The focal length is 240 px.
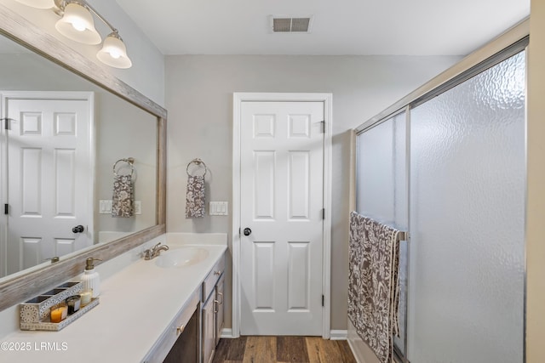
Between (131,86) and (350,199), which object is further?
(350,199)

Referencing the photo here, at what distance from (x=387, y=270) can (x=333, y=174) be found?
1025mm

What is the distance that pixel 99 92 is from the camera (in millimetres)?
1401

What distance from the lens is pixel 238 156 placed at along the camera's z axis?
216cm

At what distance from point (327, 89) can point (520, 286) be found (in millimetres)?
1855

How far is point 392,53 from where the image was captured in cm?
214

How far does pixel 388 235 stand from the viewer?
1.33m

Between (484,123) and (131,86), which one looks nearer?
(484,123)

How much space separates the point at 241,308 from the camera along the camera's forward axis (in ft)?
7.16

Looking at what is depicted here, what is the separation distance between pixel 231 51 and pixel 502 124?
197 centimetres

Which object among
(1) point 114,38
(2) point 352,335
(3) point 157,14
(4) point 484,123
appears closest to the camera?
(4) point 484,123

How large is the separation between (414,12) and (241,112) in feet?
4.69

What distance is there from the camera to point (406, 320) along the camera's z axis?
1293 millimetres

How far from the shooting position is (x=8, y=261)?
938 mm

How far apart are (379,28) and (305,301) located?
7.51 ft

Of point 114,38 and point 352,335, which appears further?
point 352,335

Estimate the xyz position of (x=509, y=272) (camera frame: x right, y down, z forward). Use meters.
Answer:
(0.76, 0.29, 0.78)

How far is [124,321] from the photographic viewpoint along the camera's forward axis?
1.01 metres

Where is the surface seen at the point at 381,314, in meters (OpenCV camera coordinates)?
(0.63, 0.76, 1.40)

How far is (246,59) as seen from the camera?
2172 mm

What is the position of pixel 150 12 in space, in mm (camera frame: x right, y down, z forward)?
(-827, -1147, 1652)

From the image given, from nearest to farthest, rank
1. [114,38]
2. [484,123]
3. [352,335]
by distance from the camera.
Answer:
[484,123] < [114,38] < [352,335]

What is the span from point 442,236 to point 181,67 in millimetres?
2294
